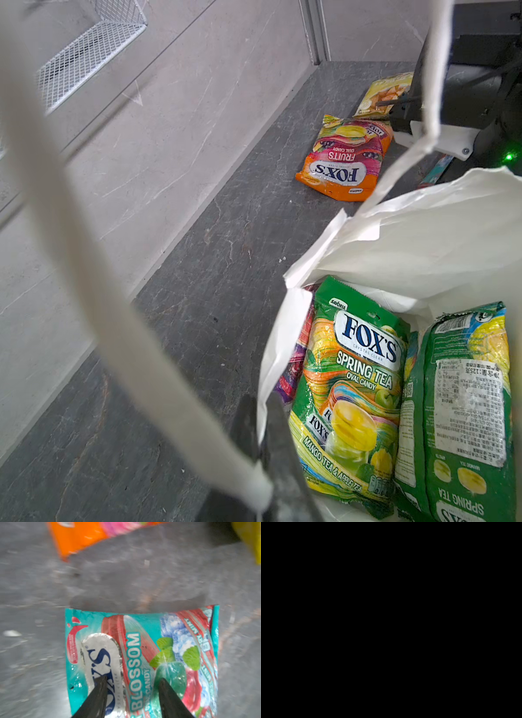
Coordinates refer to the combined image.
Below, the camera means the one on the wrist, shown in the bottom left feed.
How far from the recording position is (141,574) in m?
0.11

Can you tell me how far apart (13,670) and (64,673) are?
41mm

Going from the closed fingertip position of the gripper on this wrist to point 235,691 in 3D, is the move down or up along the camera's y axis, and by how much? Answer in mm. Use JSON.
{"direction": "down", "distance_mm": 43}

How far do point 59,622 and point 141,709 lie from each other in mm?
96

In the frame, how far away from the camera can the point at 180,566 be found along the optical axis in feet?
0.38

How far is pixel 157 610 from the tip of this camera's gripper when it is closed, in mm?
70

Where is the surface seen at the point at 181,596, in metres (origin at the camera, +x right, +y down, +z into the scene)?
(0.057, -0.024, 0.121)

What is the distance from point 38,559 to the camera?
0.10 metres

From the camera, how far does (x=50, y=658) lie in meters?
0.10

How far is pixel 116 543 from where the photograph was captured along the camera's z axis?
10.4cm

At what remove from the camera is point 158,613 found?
11.8cm

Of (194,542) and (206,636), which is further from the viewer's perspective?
(194,542)

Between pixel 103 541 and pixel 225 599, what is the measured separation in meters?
0.15

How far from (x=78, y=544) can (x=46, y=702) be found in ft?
0.45

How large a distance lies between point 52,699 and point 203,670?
141mm

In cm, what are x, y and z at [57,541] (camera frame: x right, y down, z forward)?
(-5.6, -5.7, 8.7)

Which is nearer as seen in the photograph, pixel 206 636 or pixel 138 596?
pixel 206 636

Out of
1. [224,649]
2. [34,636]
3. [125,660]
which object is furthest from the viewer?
[224,649]

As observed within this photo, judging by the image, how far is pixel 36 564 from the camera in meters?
0.10

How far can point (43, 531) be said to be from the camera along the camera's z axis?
0.307 ft

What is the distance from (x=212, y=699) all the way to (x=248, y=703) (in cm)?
13.9

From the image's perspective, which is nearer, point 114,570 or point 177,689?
point 177,689

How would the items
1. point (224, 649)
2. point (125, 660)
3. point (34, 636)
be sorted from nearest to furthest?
point (125, 660) → point (34, 636) → point (224, 649)

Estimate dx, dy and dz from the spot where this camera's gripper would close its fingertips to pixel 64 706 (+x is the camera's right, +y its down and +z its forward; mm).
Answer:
(-67, 30, 16)

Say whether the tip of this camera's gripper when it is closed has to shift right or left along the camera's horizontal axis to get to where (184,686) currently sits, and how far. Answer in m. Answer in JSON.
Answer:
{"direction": "right", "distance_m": 0.039}

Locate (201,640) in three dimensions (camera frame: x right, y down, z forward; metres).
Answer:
(0.059, 0.016, 0.089)

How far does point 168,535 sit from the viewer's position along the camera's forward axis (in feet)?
0.36
